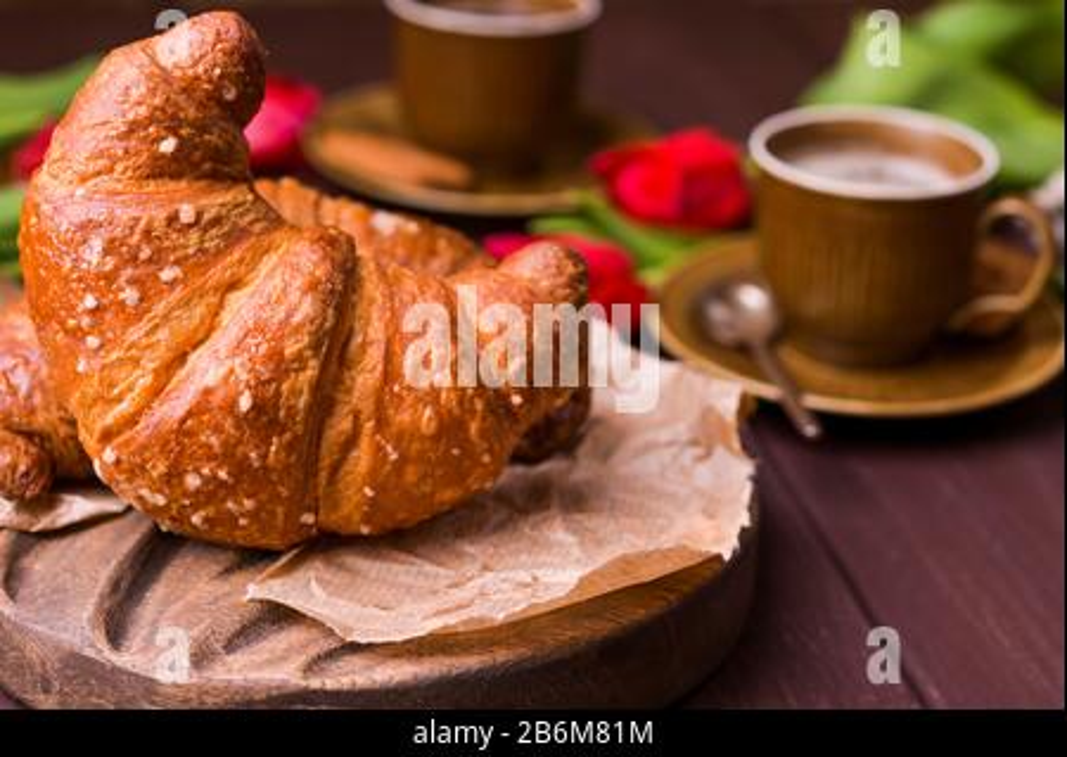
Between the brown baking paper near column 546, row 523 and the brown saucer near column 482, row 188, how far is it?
Estimated: 11.5in.
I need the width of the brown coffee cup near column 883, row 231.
3.5in or so.
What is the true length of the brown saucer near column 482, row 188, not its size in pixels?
Around 5.3in long.
